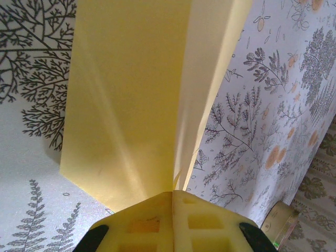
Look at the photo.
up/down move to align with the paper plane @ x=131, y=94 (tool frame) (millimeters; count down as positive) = -47
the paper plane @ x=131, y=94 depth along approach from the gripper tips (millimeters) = 11
